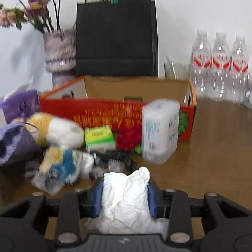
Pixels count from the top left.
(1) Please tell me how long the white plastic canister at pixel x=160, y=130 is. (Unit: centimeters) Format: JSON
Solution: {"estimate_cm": 10.3}
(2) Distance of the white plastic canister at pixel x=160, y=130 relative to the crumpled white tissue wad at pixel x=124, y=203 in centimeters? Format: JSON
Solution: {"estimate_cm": 17.0}
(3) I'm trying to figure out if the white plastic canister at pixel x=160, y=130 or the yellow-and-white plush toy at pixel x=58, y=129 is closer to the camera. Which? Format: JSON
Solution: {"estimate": "white plastic canister"}
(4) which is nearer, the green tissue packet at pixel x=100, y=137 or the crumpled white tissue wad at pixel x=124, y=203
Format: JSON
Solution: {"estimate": "crumpled white tissue wad"}
